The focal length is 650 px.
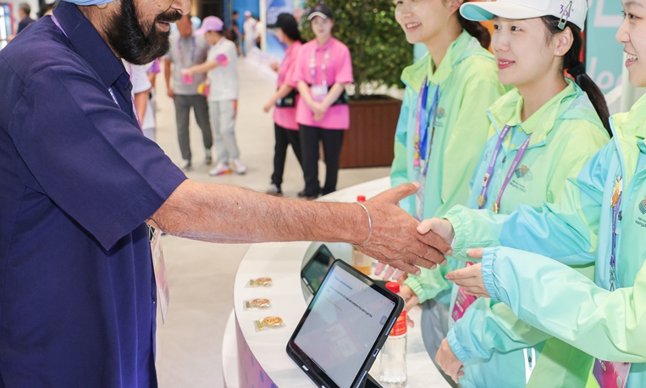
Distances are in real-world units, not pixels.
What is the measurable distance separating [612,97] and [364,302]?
2628mm

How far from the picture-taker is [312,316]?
5.19ft

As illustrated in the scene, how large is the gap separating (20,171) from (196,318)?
2964mm

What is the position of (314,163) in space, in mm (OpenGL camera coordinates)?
(-77, 288, -6121)

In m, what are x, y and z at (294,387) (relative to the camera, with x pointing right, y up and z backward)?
(-0.06, -0.42, -1.43)

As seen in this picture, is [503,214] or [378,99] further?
[378,99]

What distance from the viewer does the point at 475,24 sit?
2.65 m

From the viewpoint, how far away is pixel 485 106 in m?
2.25

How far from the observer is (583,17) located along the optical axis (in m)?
1.93

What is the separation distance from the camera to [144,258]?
1420mm

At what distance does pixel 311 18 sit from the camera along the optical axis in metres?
5.65

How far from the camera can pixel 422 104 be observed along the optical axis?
261cm

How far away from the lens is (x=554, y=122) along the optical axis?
1.78m

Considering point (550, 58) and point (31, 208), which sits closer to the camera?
point (31, 208)

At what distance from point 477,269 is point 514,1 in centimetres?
89

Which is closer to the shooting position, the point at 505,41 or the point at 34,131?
the point at 34,131

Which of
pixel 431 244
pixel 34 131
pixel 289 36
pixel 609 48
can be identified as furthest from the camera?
pixel 289 36

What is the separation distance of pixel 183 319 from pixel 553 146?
285cm

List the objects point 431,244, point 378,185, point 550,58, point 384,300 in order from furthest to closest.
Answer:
point 378,185, point 550,58, point 431,244, point 384,300

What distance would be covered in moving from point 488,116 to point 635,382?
1072 millimetres

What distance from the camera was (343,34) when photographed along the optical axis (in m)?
7.42

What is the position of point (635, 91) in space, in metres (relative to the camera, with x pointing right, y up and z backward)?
(1.52, 0.50, -3.06)

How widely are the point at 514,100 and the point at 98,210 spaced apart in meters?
1.37
